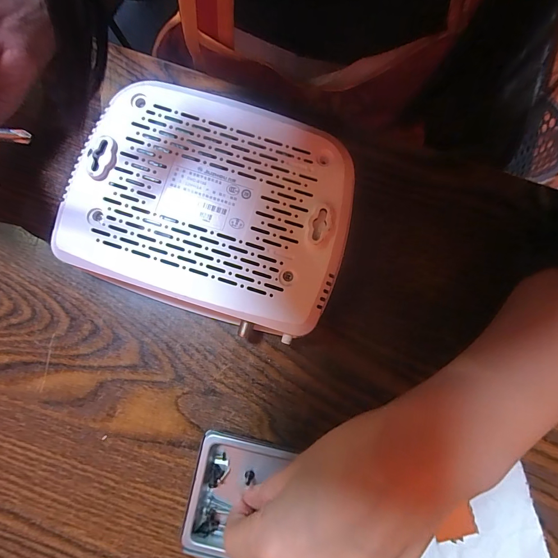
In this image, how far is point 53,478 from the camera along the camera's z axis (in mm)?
208

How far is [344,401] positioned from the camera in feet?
0.72

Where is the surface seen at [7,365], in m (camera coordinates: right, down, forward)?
(-0.180, 0.057, 0.218)

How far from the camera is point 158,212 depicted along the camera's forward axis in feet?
0.66

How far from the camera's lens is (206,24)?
8.45 inches

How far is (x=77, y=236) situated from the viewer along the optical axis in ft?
0.65

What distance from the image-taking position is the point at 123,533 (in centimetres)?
20.4

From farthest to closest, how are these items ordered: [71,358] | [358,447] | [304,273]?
[71,358], [304,273], [358,447]

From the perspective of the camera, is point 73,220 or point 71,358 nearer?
point 73,220

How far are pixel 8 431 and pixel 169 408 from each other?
0.10 m

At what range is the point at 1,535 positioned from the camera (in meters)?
0.20

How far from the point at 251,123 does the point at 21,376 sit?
0.22 meters

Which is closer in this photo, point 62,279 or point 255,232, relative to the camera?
point 255,232

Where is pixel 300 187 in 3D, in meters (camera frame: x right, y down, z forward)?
(0.013, -0.056, 0.204)

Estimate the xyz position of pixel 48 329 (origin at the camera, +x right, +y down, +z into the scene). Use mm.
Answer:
(-155, 33, 222)

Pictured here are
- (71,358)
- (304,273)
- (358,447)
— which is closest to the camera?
(358,447)

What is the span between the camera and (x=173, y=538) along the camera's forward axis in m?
0.20

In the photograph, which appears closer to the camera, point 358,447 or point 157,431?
point 358,447

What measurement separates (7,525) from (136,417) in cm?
9.7

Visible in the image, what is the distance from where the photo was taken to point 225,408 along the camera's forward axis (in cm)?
21.8

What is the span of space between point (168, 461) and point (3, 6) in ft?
0.95

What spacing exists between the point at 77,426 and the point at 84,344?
0.05 metres

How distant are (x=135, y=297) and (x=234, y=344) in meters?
0.08
